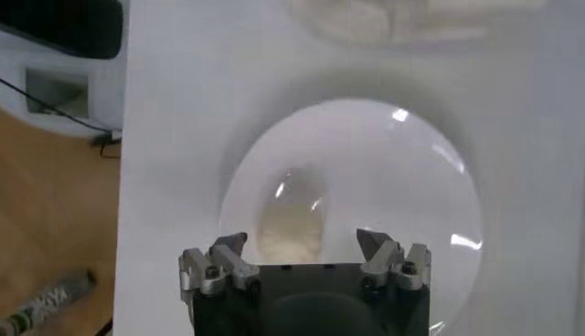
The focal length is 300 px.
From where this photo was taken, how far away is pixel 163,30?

Approximately 35.8 cm.

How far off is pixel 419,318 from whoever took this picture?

Approximately 13.2 cm.

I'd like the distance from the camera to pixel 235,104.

Approximately 36.4 cm.

